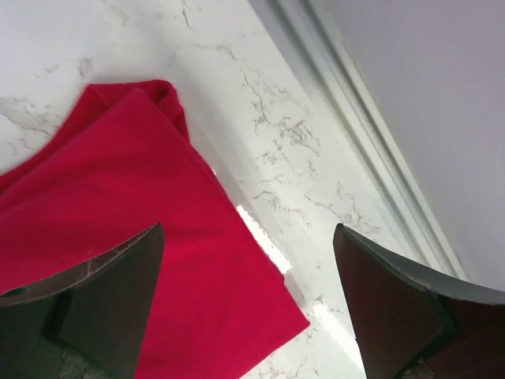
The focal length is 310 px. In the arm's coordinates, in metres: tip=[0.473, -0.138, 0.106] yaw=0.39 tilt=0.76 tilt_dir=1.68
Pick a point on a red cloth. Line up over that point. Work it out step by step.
Red cloth: at (120, 170)
Spot straight below the gripper: (223, 207)
Error right in the picture ~ -0.065 m
Error up in the picture ~ 0.027 m
Picture right, in the arm's axes = (cos(yaw), sin(yaw)) = (cos(0.39), sin(0.39)) = (0.925, 0.380)
Picture up, in the arm's axes = (-sin(yaw), cos(yaw)) = (-0.380, 0.925)
Move = error right * picture right + error up * picture up = -0.065 * (0.925, 0.380) + 0.027 * (-0.380, 0.925) = (-0.070, 0.000) m
Goal = tip + move = (0.473, -0.138) + (-0.070, 0.000) = (0.403, -0.138) m
Distance to move = sqrt((-0.070)**2 + 0.000**2) = 0.070 m
Lined up before moving (within 0.02 m)? 0.070 >= 0.02, so no
